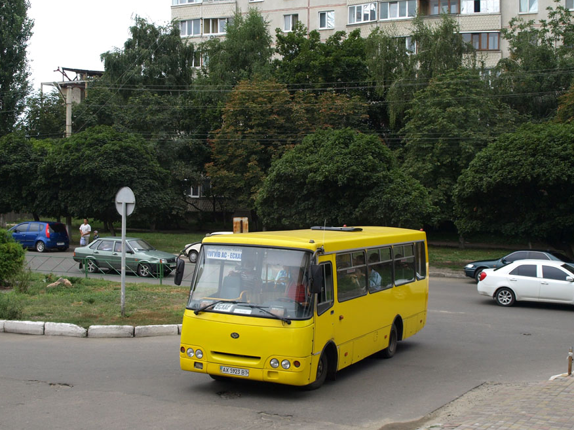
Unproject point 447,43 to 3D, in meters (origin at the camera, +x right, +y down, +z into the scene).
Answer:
(10.79, -11.51, 42.09)

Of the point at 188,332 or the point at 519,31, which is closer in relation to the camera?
the point at 188,332

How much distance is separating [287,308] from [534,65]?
40.5m

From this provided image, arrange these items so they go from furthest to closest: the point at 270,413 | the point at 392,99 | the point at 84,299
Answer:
the point at 392,99, the point at 84,299, the point at 270,413

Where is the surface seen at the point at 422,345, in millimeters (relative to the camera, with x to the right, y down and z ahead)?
(2851, 2761, 13252)

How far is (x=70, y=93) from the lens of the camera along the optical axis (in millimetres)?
39913

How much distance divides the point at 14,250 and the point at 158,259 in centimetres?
672

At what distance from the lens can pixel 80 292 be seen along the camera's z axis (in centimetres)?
1787

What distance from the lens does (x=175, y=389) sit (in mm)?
9161

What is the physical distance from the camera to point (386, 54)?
4447 centimetres

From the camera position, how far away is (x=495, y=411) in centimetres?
796

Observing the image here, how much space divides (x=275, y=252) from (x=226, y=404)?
7.15 feet

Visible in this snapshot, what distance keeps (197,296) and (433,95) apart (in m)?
32.8

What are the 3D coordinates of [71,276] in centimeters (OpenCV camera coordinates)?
(-761, 218, 2236)

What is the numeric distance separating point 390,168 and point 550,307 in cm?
1473

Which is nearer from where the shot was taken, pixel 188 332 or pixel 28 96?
pixel 188 332

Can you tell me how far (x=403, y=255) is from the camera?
1270 cm

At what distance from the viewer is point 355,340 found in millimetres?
10136

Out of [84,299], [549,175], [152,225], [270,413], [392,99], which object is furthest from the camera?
[152,225]

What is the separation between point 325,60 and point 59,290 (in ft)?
115

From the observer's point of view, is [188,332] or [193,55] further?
[193,55]

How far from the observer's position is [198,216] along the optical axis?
56.0 meters

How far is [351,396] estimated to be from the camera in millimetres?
9070
